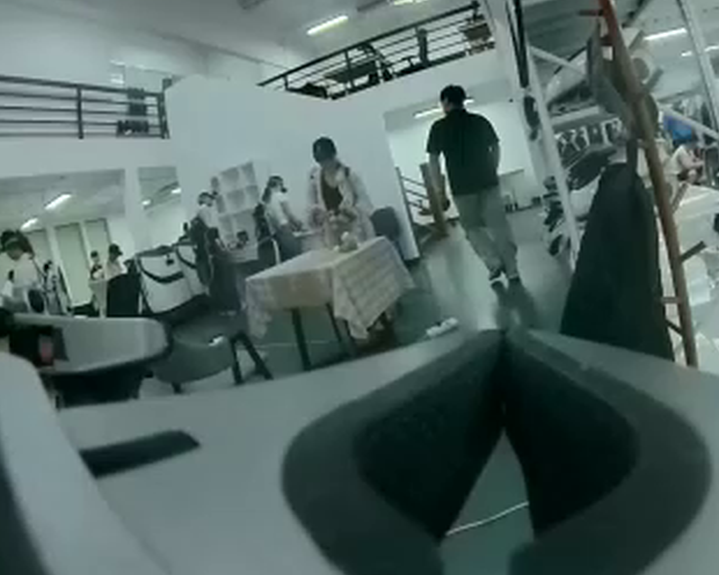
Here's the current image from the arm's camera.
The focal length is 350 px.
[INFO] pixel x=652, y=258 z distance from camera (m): 0.55
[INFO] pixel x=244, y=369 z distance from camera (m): 1.84
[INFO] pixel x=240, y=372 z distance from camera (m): 1.75
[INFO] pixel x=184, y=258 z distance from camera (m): 5.04
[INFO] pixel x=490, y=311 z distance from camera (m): 2.60
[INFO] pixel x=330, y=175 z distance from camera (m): 2.74
